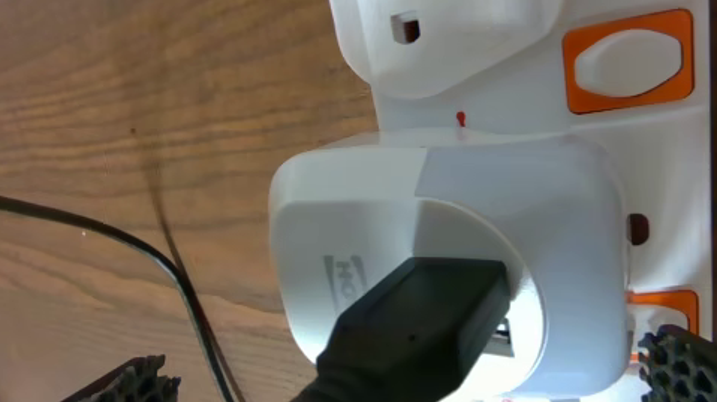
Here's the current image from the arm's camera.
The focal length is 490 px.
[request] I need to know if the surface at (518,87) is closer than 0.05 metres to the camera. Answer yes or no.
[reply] No.
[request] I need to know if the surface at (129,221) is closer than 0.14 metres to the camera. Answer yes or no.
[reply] No.
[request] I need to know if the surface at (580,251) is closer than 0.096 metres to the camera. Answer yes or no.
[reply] Yes.
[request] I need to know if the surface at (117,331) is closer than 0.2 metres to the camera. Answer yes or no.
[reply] No.
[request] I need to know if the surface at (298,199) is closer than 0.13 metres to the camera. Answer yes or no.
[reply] Yes.
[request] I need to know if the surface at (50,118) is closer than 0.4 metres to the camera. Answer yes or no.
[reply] Yes.
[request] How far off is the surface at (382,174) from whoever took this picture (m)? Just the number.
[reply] 0.082
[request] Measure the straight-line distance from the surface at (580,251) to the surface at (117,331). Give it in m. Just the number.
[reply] 0.268
